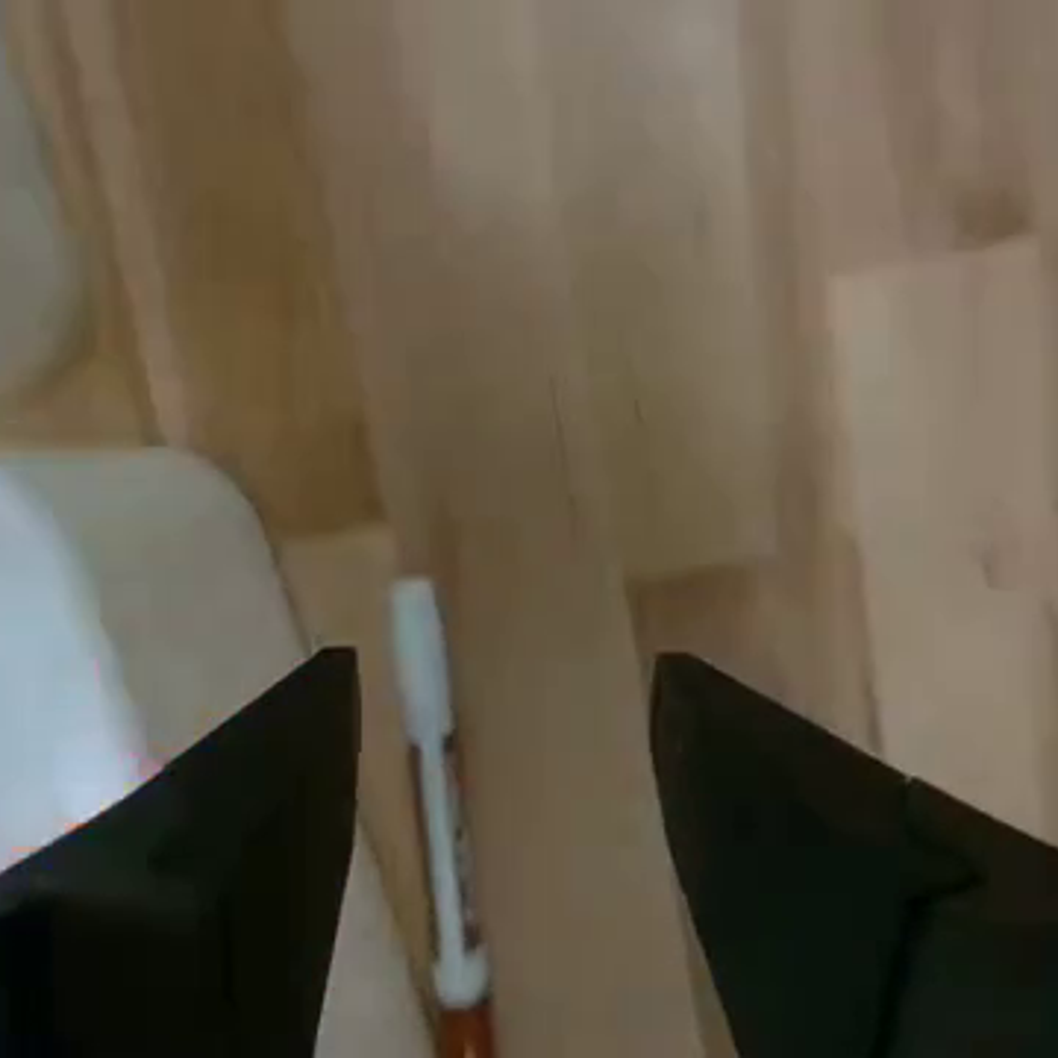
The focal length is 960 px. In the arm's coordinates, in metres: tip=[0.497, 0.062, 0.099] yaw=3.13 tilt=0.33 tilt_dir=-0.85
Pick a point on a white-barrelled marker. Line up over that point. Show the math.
White-barrelled marker: pixel (436, 827)
Going straight down, the gripper lands at: (580, 592)
Error right in the image ≈ -0.030 m
Error up in the image ≈ -0.052 m
Image right, in the arm's axes = (cos(yaw), sin(yaw)) = (cos(3.13), sin(3.13)) = (-1.000, 0.012)
Image up, in the arm's axes = (-sin(yaw), cos(yaw)) = (-0.012, -1.000)
Move = error right · image right + error up · image up = -0.030 · (-1.000, 0.012) + (-0.052) · (-0.012, -1.000) = (0.031, 0.052) m
Target = tip + move = (0.497, 0.062) + (0.031, 0.052) = (0.528, 0.114) m
Distance to move = √(0.031² + 0.052²) = 0.061 m
Lined up to begin with (within 0.02 m)? 0.061 ≥ 0.02, so no
